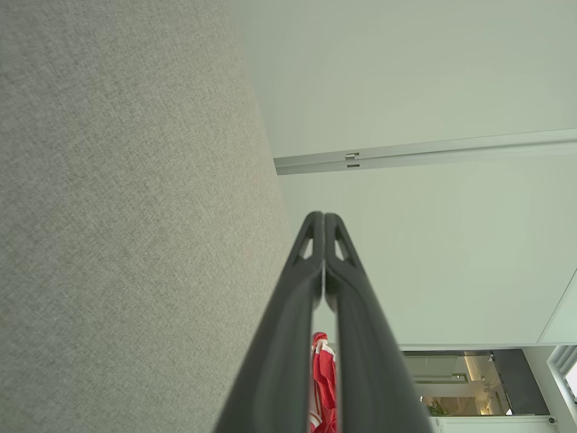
<question>In this picture, how far from the camera is the point at (238,123)?</question>
<answer>Estimated at 31.9 centimetres.</answer>
<question>Work out how far the point at (576,138) is from the point at (483,148).</question>
<answer>~21.7 centimetres</answer>
<question>Figure out whether the point at (576,138) or the point at (127,22) is nearer the camera.</question>
<answer>The closer one is the point at (127,22).</answer>
